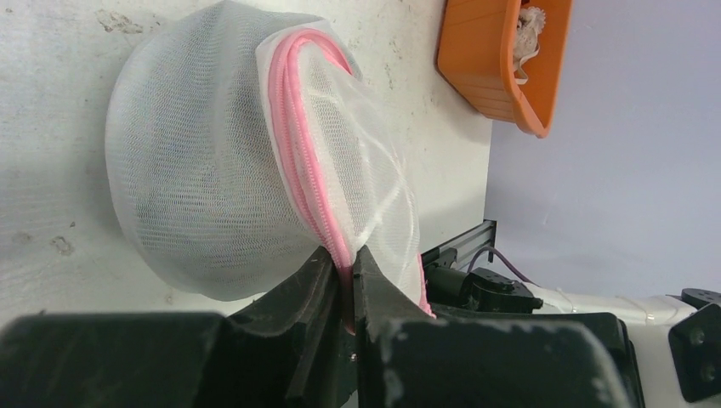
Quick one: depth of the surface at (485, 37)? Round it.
0.42 meters.
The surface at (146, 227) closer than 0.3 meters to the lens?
Yep.
